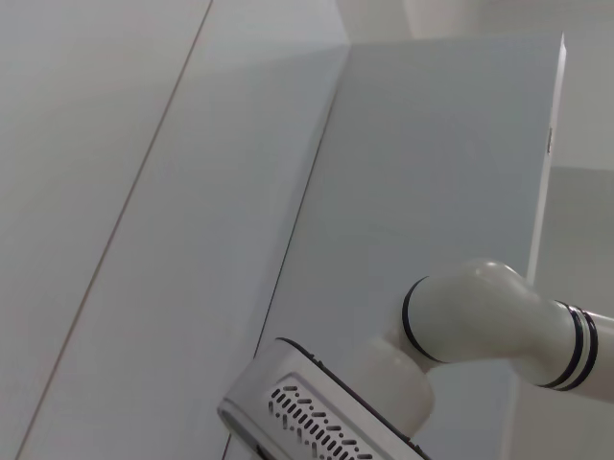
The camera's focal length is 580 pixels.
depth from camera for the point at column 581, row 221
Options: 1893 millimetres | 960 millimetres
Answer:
1893 millimetres
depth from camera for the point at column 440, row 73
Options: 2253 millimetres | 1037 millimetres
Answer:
1037 millimetres
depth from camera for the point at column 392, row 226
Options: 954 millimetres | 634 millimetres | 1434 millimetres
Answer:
954 millimetres
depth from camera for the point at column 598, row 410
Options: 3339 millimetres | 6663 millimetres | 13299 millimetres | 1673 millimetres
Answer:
1673 millimetres
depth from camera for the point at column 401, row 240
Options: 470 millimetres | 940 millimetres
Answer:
940 millimetres
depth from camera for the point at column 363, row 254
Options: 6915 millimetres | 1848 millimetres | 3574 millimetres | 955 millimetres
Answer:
955 millimetres
